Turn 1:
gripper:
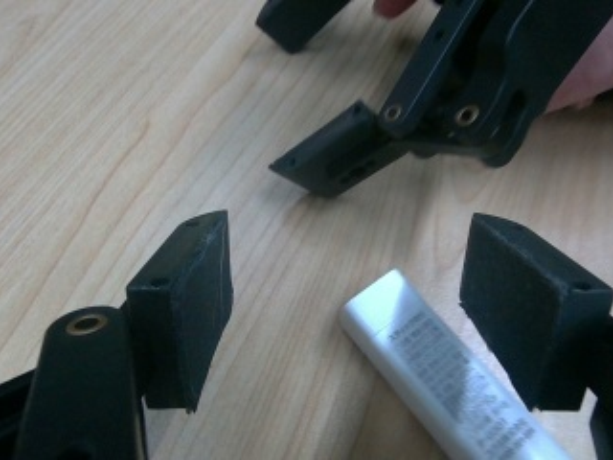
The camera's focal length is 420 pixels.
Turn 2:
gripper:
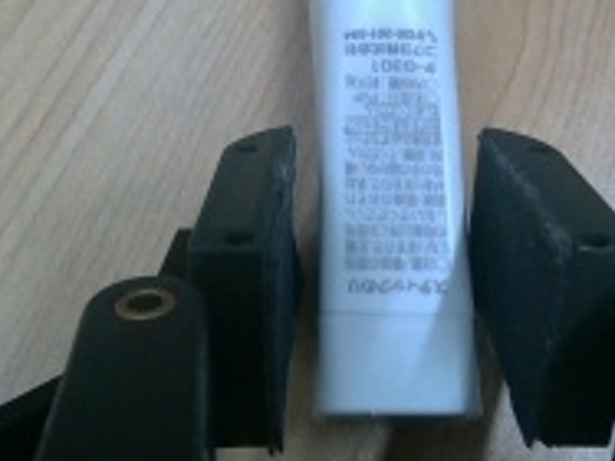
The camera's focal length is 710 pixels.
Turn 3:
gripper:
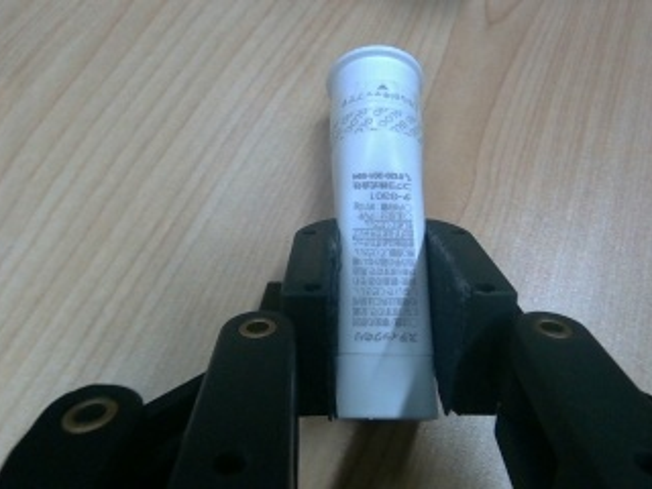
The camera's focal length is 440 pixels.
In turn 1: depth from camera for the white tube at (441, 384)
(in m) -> 0.101 m
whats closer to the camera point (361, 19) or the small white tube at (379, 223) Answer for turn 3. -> The small white tube at (379, 223)
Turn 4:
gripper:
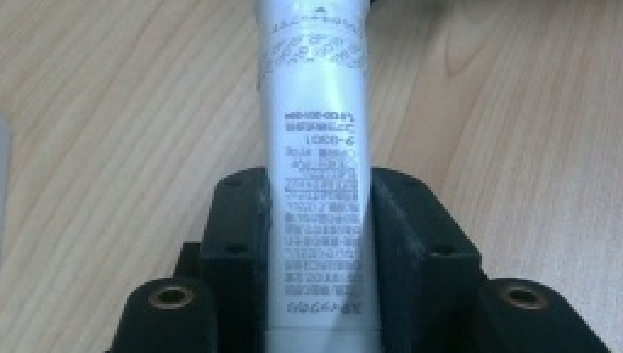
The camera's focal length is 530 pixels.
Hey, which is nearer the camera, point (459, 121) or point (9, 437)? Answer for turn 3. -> Point (9, 437)
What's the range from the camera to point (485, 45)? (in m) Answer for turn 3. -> 0.146 m
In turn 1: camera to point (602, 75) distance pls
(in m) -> 0.119 m
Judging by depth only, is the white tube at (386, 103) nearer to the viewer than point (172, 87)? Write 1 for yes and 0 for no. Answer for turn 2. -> 1
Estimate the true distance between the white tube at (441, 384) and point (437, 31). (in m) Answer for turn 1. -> 0.090 m
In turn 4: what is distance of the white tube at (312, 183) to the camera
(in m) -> 0.097 m
